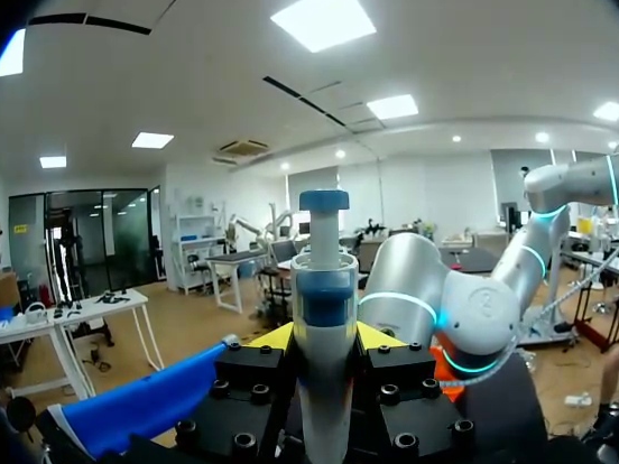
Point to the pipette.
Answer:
(323, 293)

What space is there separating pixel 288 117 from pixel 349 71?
1256mm

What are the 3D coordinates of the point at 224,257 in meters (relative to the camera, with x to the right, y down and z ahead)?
(-1.255, 0.369, 3.360)

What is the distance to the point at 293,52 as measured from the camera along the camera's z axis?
63.16 inches

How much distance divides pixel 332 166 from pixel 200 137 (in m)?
3.342

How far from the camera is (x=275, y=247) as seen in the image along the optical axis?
2.364 m

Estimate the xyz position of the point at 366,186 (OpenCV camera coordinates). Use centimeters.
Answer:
(129.5, -104.9, 530.4)

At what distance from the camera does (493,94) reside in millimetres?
1880

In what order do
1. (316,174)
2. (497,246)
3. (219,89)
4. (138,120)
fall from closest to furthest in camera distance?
1. (219,89)
2. (138,120)
3. (497,246)
4. (316,174)

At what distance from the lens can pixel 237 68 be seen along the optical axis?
1.751 meters

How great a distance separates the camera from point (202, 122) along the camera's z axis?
9.057ft

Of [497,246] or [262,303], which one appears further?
[497,246]

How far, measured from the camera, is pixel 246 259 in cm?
318.2

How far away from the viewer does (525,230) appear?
32.1 centimetres

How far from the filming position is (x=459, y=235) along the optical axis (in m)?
3.299

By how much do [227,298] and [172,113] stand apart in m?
2.917

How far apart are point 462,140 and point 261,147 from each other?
12.391 ft
